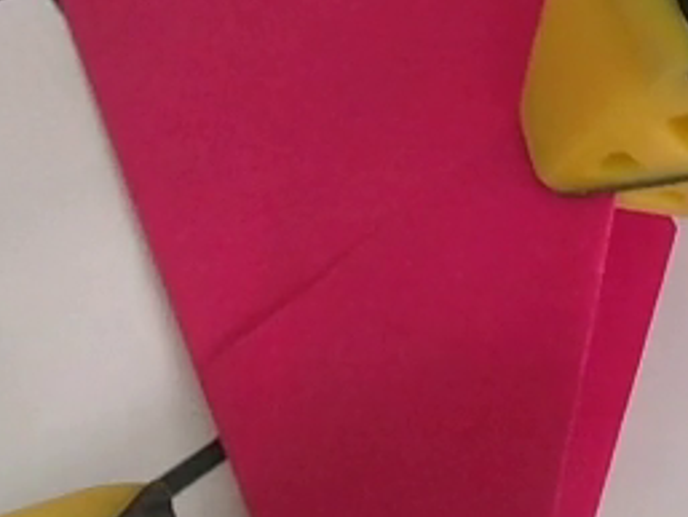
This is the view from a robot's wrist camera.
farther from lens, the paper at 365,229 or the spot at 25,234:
The spot at 25,234.
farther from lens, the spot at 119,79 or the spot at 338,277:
The spot at 119,79.
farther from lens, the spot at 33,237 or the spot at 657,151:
The spot at 33,237.
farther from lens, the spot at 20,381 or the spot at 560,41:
The spot at 20,381.
